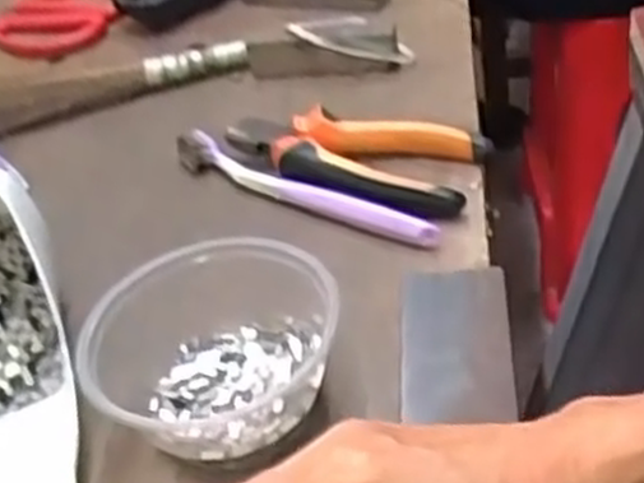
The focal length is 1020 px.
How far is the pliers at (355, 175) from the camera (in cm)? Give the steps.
Edge pixels: (227, 128), (458, 217)
Physical size parallel to the image plane ≈ 13.7 cm
Apparent size = √((458 - 227)² + (217 - 128)²) = 248 px
Distance = focal length × physical size / apparent size = 1020 × 13.7 / 248 = 56.3 cm
